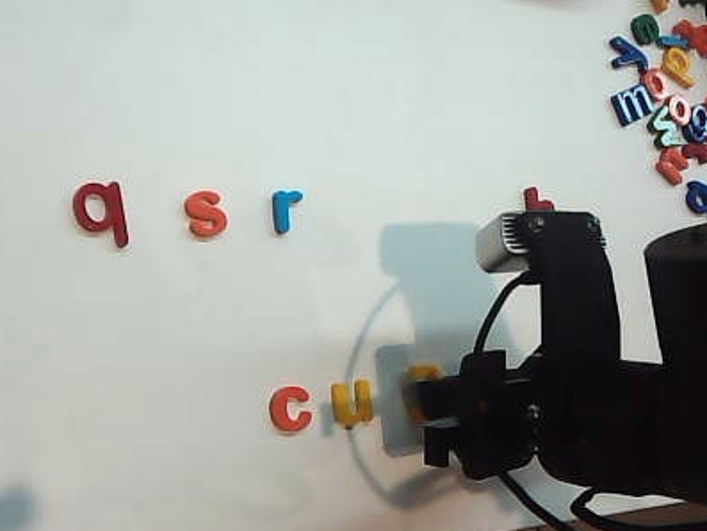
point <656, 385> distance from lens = 13 in
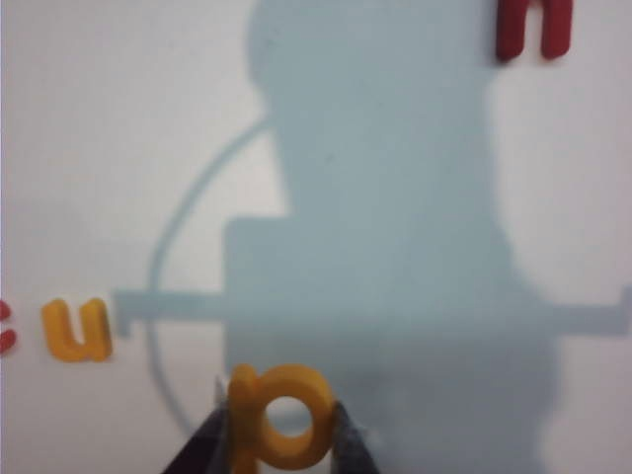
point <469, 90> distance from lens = 6 in
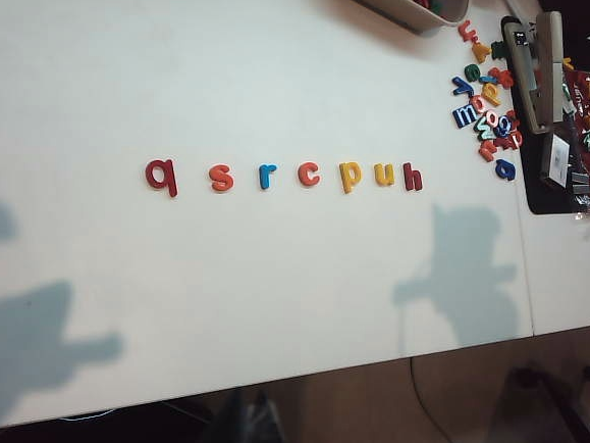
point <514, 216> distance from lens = 24 in
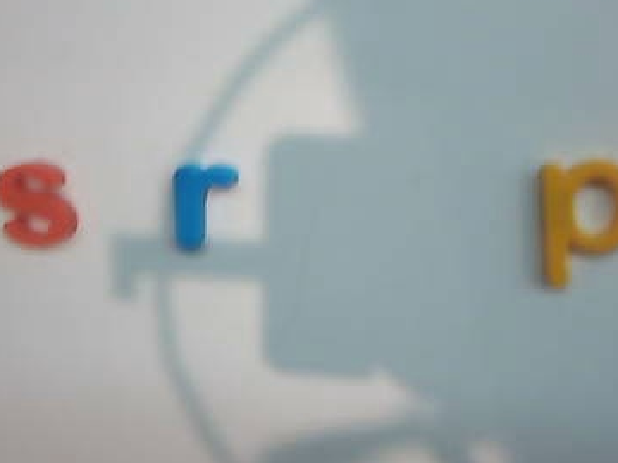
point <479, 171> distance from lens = 8 in
